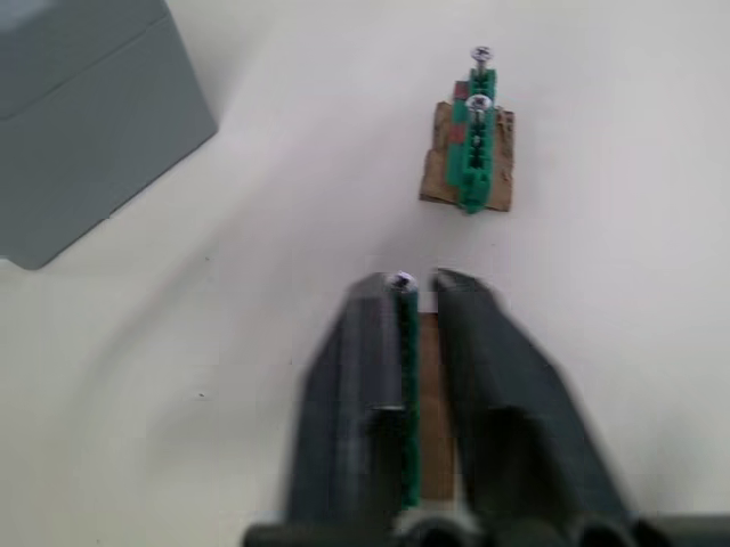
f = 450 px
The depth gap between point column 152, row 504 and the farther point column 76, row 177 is 24 mm.
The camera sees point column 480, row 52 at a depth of 139 mm.
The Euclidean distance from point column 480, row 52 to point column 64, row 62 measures 113 mm.
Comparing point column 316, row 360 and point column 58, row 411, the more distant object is point column 58, row 411.
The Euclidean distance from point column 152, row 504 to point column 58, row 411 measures 35 mm.
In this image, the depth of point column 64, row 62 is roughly 103 mm.
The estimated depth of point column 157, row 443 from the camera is 105 mm.
